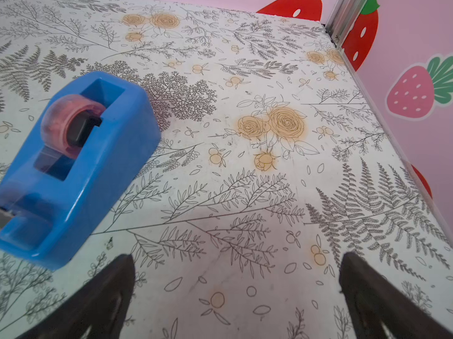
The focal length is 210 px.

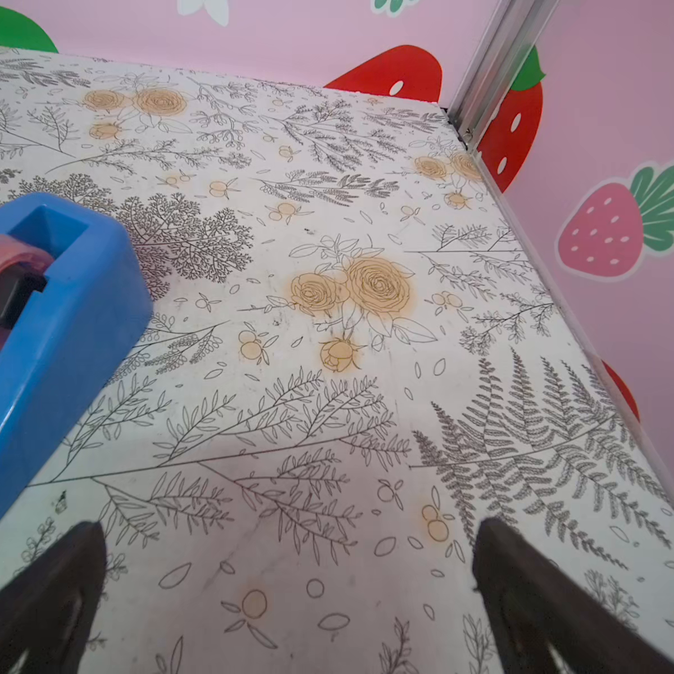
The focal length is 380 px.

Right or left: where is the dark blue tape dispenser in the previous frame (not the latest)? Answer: Left
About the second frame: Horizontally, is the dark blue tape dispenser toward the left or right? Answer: Left
